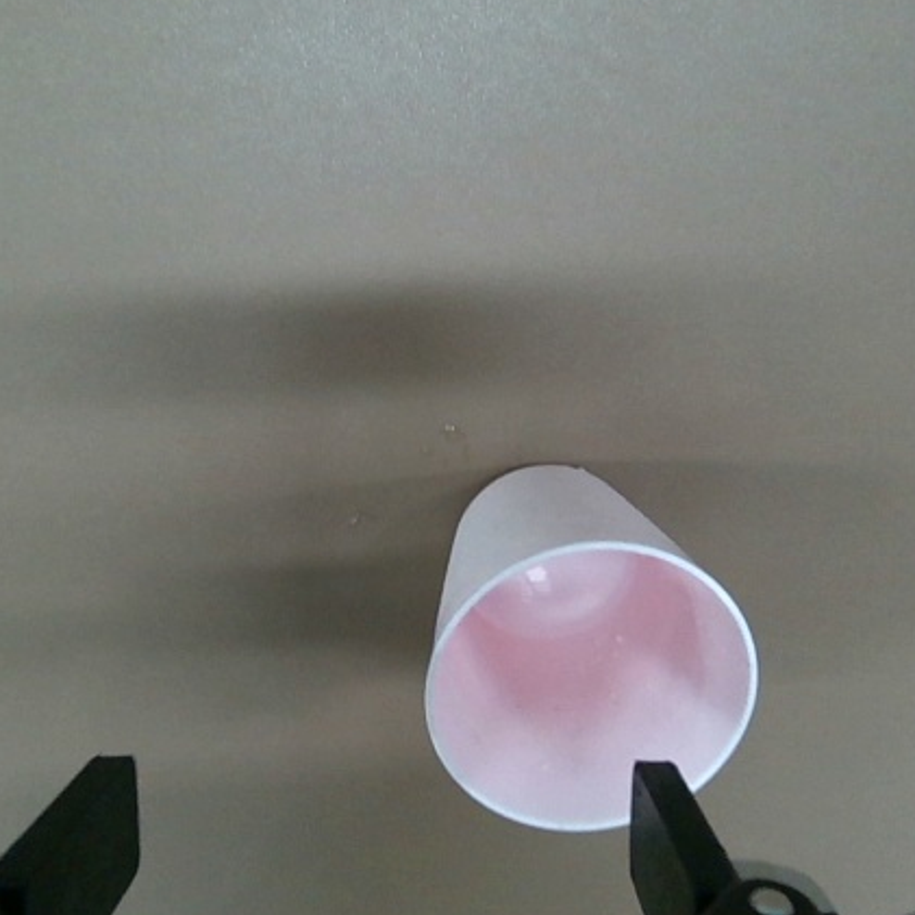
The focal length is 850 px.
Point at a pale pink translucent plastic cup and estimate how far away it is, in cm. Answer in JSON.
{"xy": [592, 653], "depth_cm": 25.6}
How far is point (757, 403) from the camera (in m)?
0.254
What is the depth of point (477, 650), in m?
0.248
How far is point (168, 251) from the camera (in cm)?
23.2
